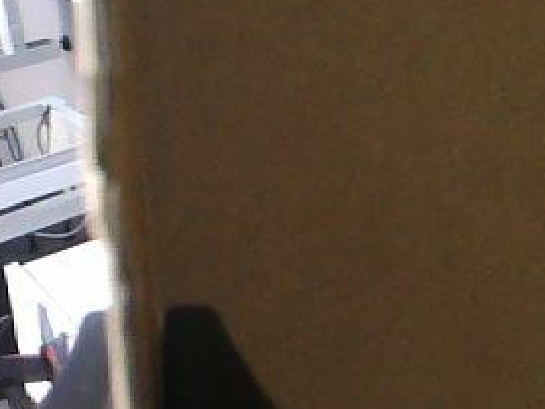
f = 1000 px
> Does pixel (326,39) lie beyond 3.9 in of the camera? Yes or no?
yes
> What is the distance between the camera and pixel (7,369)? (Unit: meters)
1.699 m
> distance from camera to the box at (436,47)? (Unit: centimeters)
16.3 cm
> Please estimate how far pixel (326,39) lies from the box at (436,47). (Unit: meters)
0.019 m
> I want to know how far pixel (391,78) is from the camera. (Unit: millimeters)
162 mm
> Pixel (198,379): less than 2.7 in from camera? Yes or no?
no
